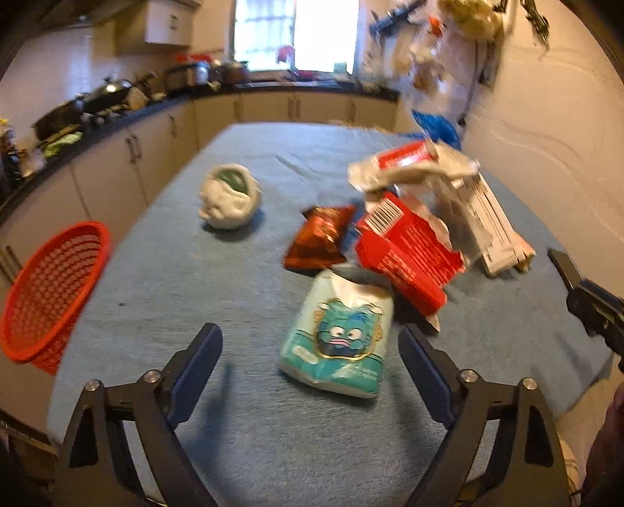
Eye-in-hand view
What's the camera's distance to the blue cloth-covered desk at 176,273? In cm, please. Digits only. 17.0
Give me the range from the camera to the teal cartoon-printed tissue pack at 338,338. In cm, please. Digits only. 12.4
distance from camera to point 179,162? In cm, please. Digits only. 128.3
Quick one: depth of point 417,307? In cm, please. Digits only. 14.1
